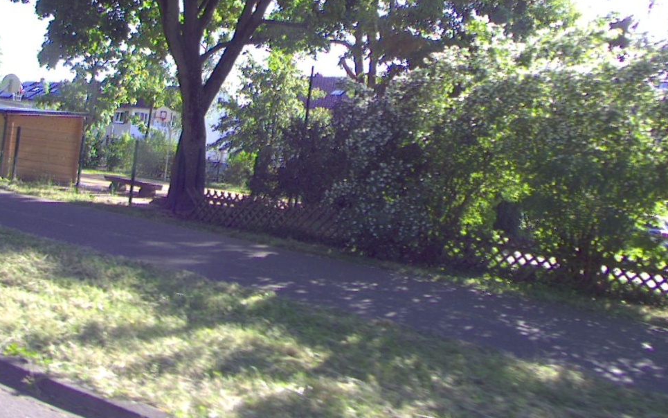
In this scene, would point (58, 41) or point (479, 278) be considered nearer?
point (479, 278)

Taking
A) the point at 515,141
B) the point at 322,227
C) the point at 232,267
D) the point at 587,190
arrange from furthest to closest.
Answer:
the point at 322,227
the point at 515,141
the point at 587,190
the point at 232,267

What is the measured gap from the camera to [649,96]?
10.2m

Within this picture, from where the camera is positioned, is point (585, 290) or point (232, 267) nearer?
point (232, 267)

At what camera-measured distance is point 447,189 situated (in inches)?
506

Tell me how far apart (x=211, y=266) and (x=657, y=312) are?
6.05m

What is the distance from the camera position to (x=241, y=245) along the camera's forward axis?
446 inches

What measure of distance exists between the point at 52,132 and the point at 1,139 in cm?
171

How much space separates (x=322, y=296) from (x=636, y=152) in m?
5.33

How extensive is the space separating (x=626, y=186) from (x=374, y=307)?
15.7ft

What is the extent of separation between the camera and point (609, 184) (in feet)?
32.9

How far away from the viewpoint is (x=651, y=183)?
418 inches

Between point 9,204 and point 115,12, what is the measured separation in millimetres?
7926

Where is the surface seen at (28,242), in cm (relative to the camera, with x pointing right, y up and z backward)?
(-388, -43, -822)

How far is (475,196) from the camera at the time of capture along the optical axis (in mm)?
13704

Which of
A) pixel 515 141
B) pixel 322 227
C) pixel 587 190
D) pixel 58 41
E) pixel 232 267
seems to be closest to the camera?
pixel 232 267

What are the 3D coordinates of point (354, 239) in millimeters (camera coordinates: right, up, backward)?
(321, -511, -12350)

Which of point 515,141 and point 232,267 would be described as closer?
point 232,267

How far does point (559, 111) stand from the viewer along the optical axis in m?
10.8

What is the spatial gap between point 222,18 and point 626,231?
53.9 feet

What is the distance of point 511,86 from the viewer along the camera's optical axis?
11603mm

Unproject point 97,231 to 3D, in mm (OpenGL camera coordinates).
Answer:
(-3836, -372, -10703)

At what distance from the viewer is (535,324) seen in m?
8.34
